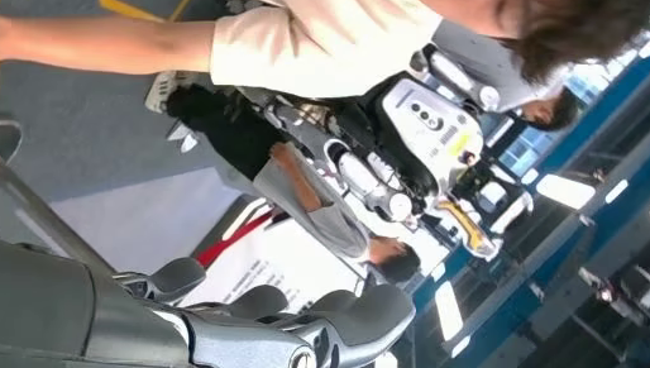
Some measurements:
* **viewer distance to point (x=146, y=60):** 0.68 m.
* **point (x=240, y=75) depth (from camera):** 0.76 m.
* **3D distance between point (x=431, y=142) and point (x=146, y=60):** 1.43 m.
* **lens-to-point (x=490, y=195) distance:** 2.14 m.
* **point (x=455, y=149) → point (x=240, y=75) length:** 1.35 m.
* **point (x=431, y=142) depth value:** 1.98 m.
